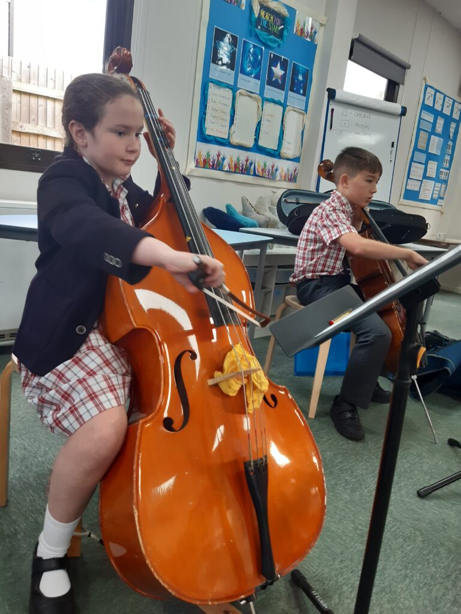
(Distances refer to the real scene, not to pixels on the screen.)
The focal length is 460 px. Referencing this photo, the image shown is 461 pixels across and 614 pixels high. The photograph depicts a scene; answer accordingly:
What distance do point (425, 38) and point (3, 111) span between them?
3.98 metres

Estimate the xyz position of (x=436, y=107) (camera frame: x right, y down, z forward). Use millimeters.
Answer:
(2153, -2084, 4758)

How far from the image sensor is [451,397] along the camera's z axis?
2281 millimetres

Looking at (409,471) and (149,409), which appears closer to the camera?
(149,409)

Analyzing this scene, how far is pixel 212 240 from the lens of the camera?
107 centimetres

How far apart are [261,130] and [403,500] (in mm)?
2597

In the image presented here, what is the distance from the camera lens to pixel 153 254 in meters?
0.69

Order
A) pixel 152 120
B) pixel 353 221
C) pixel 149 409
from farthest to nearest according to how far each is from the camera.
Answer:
1. pixel 353 221
2. pixel 152 120
3. pixel 149 409

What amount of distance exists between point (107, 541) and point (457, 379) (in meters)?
2.01

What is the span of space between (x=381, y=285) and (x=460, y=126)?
4421 millimetres

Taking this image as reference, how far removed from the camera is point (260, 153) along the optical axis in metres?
3.27

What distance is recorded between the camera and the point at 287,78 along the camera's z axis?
3248 millimetres

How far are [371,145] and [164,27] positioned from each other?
2138 mm

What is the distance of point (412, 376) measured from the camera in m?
0.68

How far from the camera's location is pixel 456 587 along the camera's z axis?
1.08 m

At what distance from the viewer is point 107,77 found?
0.90 metres

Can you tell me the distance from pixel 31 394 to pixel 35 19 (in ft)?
6.84

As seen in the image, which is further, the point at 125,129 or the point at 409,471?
the point at 409,471

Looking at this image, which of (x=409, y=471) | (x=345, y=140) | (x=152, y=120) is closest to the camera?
(x=152, y=120)

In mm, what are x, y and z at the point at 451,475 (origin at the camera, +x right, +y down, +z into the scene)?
(727, 555, 1497)

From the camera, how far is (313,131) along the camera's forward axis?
3.53 metres

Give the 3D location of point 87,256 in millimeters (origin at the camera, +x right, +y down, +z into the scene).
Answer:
(-231, -82, 734)

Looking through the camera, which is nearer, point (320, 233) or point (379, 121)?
point (320, 233)
